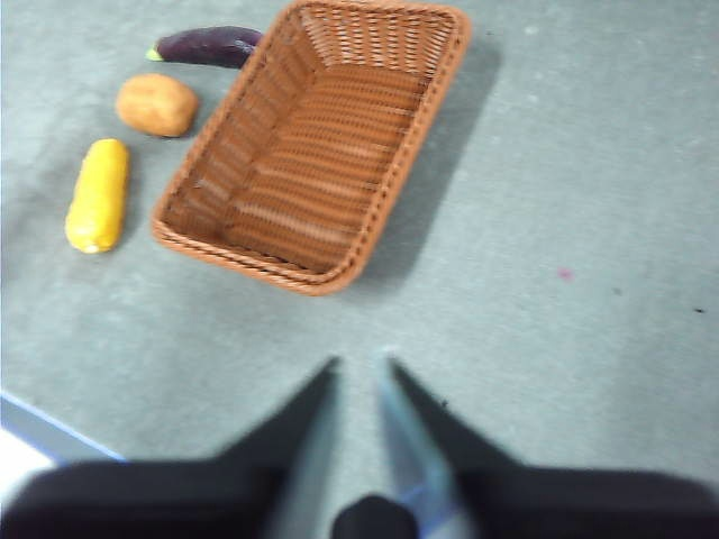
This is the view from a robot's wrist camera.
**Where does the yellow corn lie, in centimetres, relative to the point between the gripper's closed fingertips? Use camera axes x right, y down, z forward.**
(-25.4, -9.6, 34.3)

